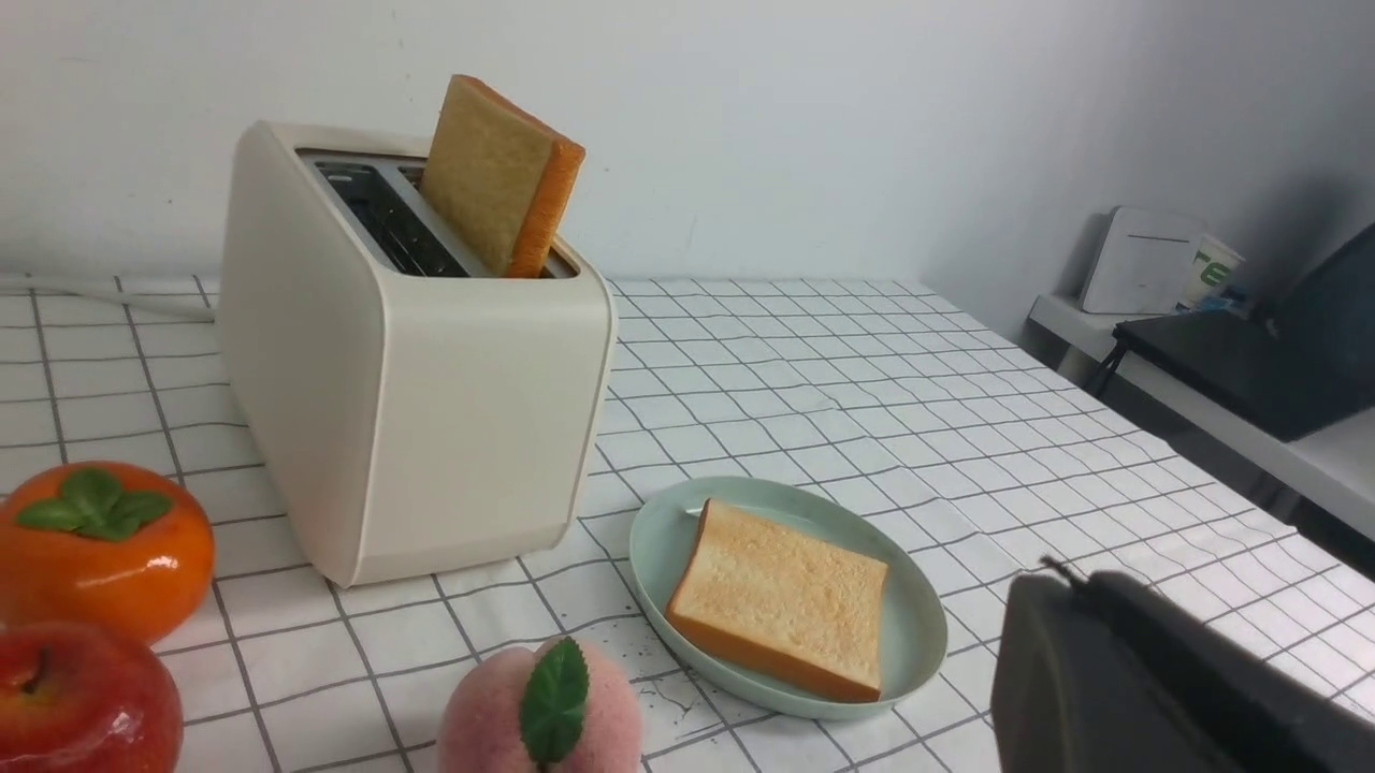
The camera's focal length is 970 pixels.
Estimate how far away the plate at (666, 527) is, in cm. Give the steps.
True size ≈ 18.3 cm
Edges: (630, 537), (941, 661)
Size in the image = √((941 − 630)² + (661 − 537)²) = 335 px
Depth = focal length × true size ÷ size in the image = 970 × 18.3 ÷ 335 = 53.0 cm
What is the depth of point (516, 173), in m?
0.461
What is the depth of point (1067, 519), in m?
0.747
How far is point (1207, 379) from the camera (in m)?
1.134
